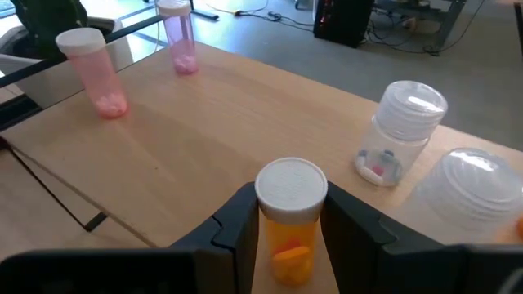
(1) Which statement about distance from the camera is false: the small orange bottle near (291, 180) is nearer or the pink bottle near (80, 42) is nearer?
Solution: The pink bottle is nearer
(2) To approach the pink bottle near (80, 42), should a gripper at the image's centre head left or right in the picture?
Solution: Left
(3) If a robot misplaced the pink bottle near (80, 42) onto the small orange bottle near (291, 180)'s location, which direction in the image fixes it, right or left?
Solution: Left
